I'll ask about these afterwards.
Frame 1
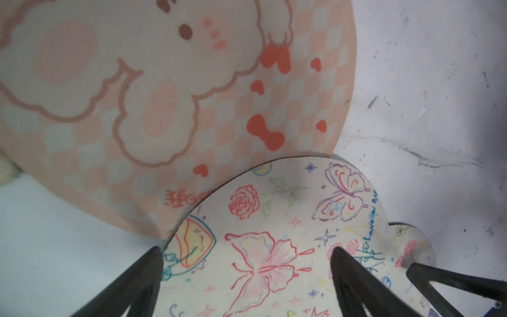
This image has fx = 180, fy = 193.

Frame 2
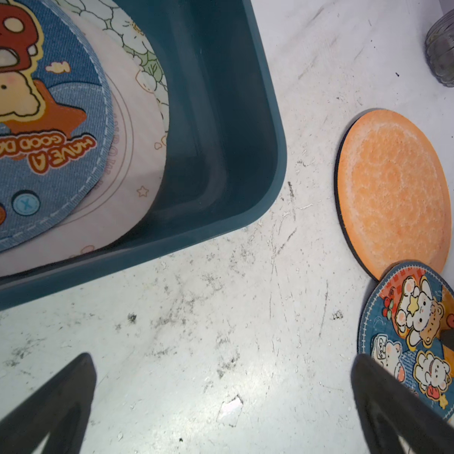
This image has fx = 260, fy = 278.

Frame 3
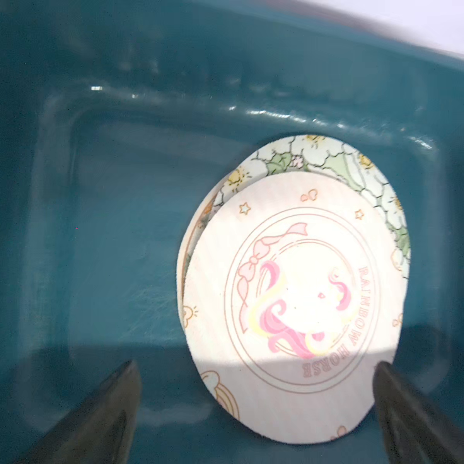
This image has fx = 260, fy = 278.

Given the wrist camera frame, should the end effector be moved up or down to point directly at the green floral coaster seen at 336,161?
up
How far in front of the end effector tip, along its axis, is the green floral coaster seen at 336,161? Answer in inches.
6.0
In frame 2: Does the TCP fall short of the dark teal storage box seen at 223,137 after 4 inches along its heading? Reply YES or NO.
YES
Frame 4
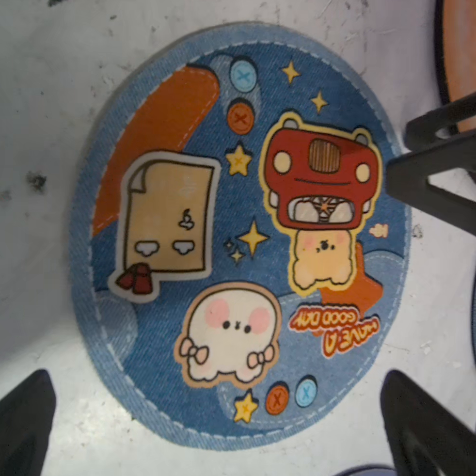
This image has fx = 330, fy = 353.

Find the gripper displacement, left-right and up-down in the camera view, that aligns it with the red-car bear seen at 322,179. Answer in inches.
right by 1.9, then up by 1.0
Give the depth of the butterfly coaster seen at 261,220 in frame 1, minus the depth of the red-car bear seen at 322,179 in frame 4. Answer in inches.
-2.0
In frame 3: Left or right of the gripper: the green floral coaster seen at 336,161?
right
